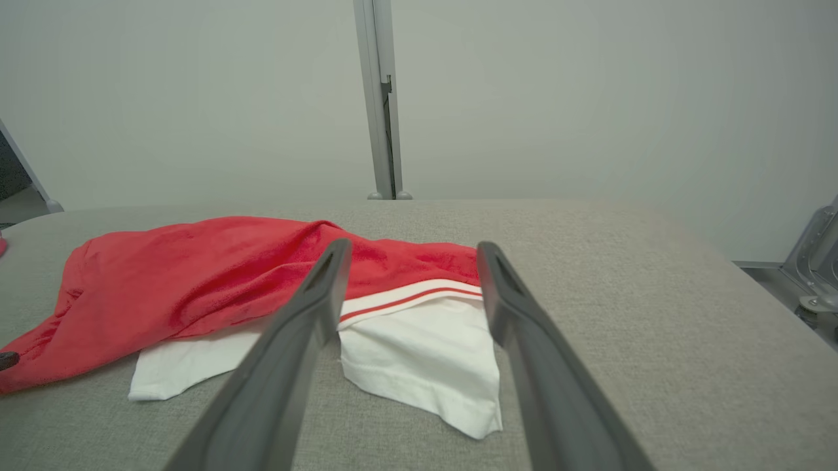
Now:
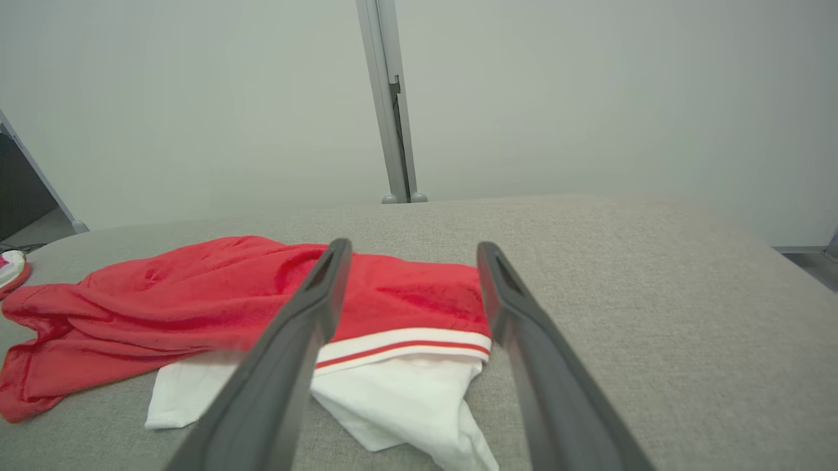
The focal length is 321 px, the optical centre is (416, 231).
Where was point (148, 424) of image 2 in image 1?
[131, 396]
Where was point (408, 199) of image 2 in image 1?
[394, 195]
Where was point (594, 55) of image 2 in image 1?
[578, 70]
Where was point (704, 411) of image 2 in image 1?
[652, 396]
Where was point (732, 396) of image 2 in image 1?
[678, 385]
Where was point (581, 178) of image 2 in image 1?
[560, 187]
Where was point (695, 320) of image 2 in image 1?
[651, 318]
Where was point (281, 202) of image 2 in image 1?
[266, 193]
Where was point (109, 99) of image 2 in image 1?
[95, 78]
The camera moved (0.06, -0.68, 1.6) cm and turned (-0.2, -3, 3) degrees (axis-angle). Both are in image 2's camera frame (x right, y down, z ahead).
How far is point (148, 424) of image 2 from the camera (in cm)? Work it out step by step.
In image 1: (131, 396)
Lens distortion: too large to triangulate
Depth ≈ 20.4 cm
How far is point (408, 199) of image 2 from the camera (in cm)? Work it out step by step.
In image 1: (394, 195)
Lens distortion: small
Corrected for the turn = (394, 195) rotated by (0.2, 3, -3) degrees = (409, 195)
Disparity in y = 195 - 199 = -4 px, too small to triangulate
Depth ≈ 77.9 cm
